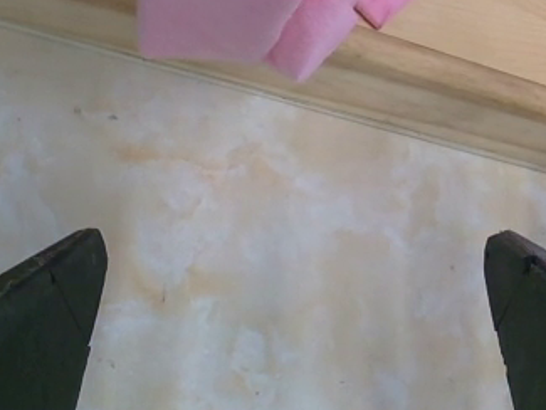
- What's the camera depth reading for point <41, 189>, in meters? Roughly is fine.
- Its depth is about 0.26 meters.
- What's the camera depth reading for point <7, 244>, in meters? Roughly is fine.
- Its depth is about 0.25 meters.
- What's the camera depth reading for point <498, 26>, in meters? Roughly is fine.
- Its depth is about 0.36 meters.
